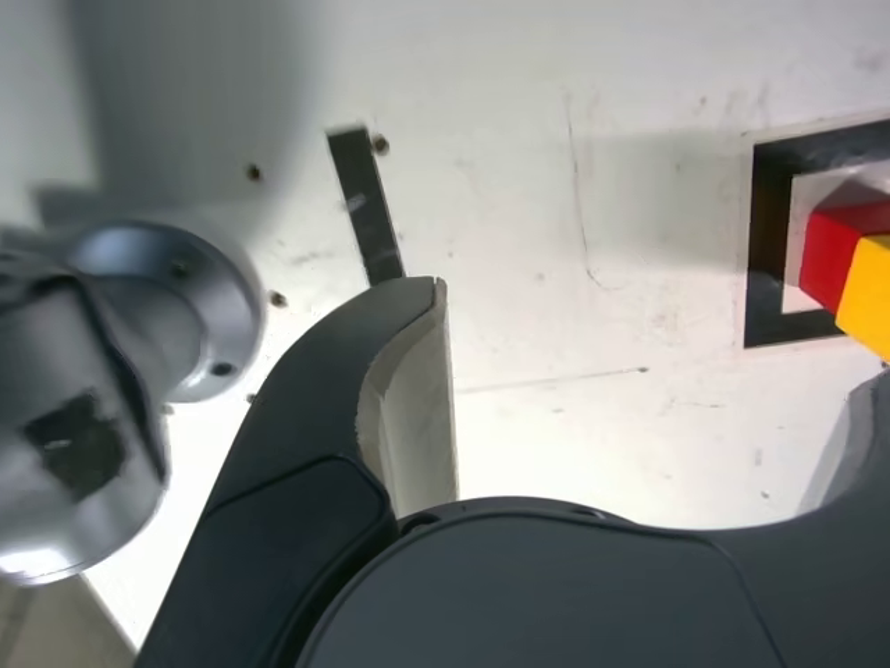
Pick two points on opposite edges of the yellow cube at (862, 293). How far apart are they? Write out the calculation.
True span ~ 4.4 cm
Opposite edges: (862, 238), (862, 343)
Apparent span = 343 - 238 = 105 px
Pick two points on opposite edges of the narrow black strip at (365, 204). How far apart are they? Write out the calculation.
True span ~ 2.0 cm
Opposite edges: (347, 210), (385, 199)
Apparent span = sqrt((385 - 347)**2 + (210 - 199)**2) = 40 px
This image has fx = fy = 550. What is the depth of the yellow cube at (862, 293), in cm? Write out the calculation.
Depth = focal length * true span / apparent span = 550 * 4.4 / 105 = 23.0 cm
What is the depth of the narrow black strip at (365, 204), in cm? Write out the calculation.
Depth = focal length * true span / apparent span = 550 * 2.0 / 40 = 27.5 cm
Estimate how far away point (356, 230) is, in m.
0.274
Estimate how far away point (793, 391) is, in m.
0.300
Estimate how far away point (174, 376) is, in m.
0.266
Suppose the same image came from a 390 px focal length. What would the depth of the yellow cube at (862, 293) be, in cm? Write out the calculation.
Depth = focal length * true span / apparent span = 390 * 4.4 / 105 = 16.3 cm
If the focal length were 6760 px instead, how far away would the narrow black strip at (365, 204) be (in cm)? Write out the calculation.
Depth = focal length * true span / apparent span = 6760 * 2.0 / 40 = 338.0 cm
